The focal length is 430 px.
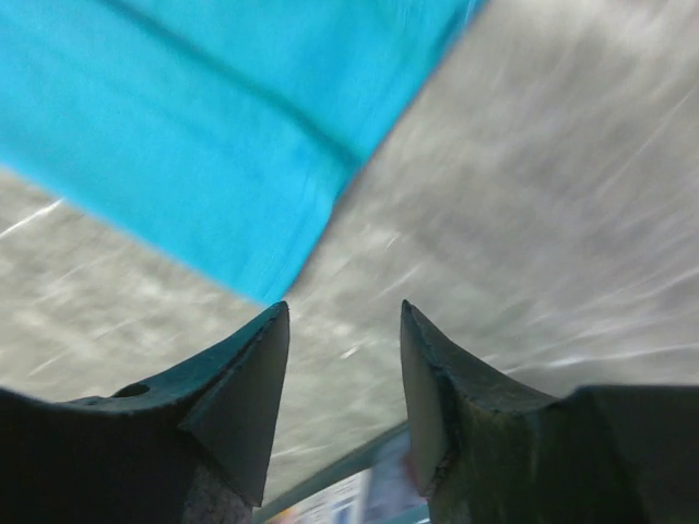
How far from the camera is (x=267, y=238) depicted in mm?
213

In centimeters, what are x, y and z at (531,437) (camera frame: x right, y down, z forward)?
(1.7, 1.8, 4.3)

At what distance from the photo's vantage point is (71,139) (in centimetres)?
18.9

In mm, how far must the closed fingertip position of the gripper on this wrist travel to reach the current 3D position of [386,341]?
110

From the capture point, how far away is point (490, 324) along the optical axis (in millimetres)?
242

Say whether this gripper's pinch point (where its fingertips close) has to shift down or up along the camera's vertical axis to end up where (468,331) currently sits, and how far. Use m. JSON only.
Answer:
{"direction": "down", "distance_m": 0.022}

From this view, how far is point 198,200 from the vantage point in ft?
0.665

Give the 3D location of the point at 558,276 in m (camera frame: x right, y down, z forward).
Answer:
(0.104, 0.009, 0.221)

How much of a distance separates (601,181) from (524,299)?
0.235ft

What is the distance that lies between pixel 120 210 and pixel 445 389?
0.629ft

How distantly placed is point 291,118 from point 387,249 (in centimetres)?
7.8

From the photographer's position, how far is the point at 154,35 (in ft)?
0.535

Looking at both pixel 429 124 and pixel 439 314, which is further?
pixel 439 314

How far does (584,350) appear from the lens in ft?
0.822

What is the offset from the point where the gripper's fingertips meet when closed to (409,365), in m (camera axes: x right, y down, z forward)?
(0.019, 0.011, -0.031)

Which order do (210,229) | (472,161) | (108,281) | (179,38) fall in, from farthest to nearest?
1. (108,281)
2. (210,229)
3. (472,161)
4. (179,38)

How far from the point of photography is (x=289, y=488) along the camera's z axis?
14.05 inches

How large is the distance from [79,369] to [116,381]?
24 millimetres

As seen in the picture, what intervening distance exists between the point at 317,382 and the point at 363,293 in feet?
0.264

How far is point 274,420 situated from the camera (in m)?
0.128

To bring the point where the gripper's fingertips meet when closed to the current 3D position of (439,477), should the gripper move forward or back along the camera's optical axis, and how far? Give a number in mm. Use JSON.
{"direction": "back", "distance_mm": 73}

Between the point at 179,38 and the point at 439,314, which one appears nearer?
the point at 179,38

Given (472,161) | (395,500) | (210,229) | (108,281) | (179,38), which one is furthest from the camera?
(395,500)

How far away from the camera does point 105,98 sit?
0.584ft

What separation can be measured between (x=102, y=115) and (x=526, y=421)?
0.203 metres

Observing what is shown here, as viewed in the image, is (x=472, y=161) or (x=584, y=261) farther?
(x=584, y=261)

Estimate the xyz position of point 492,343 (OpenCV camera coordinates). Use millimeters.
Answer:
(78, 49, 250)
